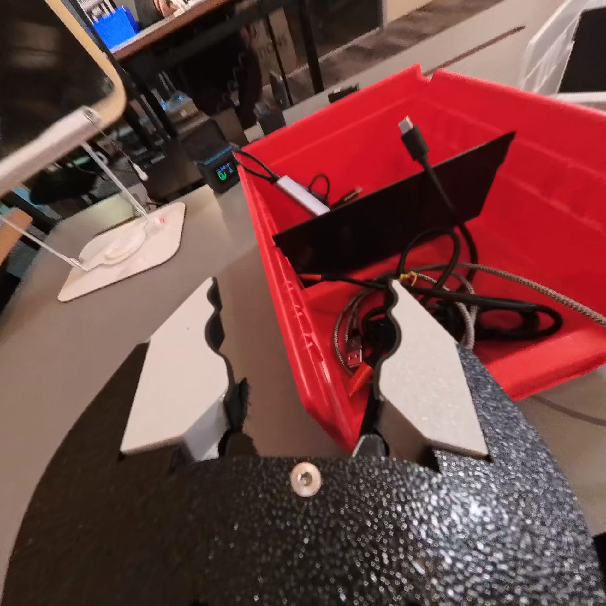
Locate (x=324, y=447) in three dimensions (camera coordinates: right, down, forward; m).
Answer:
(0.016, 0.105, 0.186)

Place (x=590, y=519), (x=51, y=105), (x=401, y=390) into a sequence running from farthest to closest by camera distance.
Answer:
(x=51, y=105)
(x=590, y=519)
(x=401, y=390)

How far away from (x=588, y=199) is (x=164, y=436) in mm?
253

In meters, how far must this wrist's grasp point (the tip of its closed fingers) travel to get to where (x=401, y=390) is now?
0.094

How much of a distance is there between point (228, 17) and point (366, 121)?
1.569m

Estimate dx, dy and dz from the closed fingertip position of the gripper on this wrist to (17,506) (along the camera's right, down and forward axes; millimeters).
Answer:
(-262, 202, 81)

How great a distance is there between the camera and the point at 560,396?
16.2 cm

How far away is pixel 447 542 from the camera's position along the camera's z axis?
0.042 m

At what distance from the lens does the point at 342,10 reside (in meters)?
2.900

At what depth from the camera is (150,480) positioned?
0.172 ft

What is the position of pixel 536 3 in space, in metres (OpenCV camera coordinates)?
(0.457, -0.586, 0.497)

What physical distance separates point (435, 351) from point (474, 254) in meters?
0.173

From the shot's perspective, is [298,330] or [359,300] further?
[359,300]

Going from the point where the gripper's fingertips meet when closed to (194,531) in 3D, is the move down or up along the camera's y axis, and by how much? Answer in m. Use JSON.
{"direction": "down", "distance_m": 0.054}

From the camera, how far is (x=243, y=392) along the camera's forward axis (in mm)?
226

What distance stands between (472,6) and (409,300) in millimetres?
4184

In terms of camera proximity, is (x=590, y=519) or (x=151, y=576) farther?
(x=590, y=519)

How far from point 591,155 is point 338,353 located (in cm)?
20.3

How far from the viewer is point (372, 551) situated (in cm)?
4.1

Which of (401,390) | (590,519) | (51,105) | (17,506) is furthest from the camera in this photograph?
(51,105)

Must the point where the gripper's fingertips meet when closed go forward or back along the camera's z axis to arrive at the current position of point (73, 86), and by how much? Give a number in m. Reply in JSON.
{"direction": "forward", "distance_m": 0.173}

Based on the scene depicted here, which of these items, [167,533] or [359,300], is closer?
[167,533]

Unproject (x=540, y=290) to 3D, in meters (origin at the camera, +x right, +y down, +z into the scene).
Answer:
(0.153, -0.008, 0.164)

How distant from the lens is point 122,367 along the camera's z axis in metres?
0.078

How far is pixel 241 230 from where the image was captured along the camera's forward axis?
37.4cm

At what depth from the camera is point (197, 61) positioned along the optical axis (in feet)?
4.601

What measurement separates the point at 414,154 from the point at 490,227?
104 millimetres
